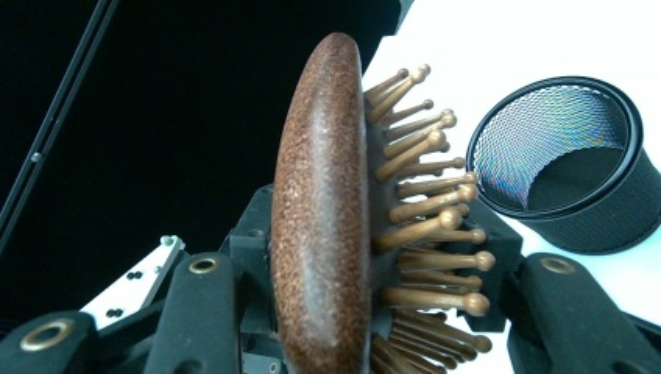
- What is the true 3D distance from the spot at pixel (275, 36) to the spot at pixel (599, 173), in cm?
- Straight line: 117.4 centimeters.
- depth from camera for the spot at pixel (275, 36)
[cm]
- It's 121.5 centimeters away.
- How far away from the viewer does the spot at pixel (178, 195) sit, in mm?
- 1175 millimeters.
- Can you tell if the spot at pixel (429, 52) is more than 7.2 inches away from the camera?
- Yes.
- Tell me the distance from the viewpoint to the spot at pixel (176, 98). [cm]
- Approximately 108.8 centimeters.
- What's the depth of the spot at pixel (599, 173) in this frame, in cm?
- Approximately 24.4 centimeters.
